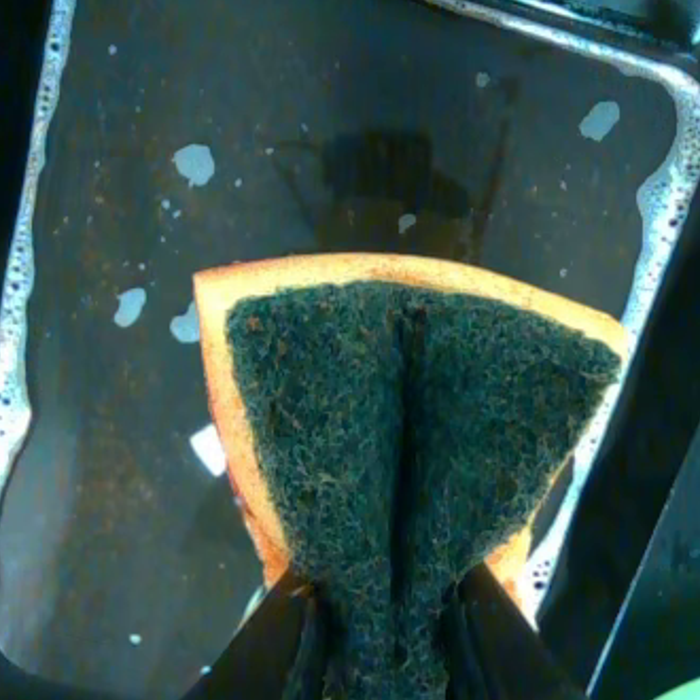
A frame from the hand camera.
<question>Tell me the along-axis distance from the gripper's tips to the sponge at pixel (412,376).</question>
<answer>0.9 centimetres</answer>
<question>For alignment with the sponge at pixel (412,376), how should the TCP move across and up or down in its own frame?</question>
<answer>0.4 centimetres to the right / 2.7 centimetres up</answer>
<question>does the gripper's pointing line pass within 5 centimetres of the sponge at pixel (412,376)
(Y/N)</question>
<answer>Y</answer>
